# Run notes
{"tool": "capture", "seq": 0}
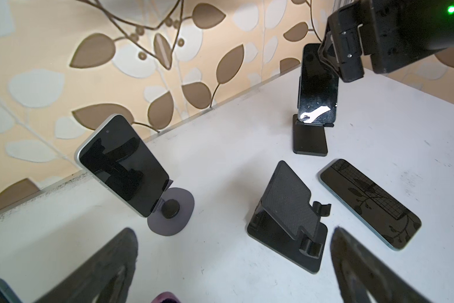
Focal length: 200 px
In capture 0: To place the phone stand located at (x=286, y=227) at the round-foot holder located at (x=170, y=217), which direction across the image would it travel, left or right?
left
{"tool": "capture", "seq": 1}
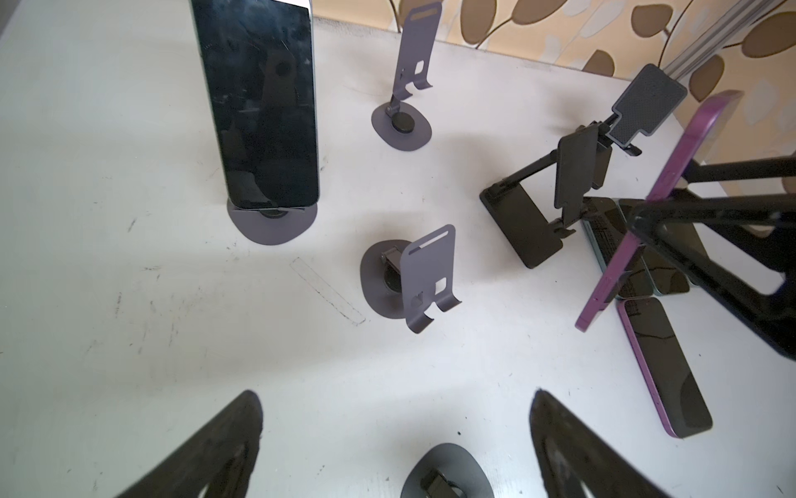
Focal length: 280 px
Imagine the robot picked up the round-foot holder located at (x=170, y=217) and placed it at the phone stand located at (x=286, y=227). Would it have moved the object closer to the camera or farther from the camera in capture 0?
closer
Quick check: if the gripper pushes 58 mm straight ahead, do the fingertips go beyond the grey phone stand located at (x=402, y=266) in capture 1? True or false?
false
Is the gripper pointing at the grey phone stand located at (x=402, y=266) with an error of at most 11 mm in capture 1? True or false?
false
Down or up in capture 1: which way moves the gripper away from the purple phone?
down
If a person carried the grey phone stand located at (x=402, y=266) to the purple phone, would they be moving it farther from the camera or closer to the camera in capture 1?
closer
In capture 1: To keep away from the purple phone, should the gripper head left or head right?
left
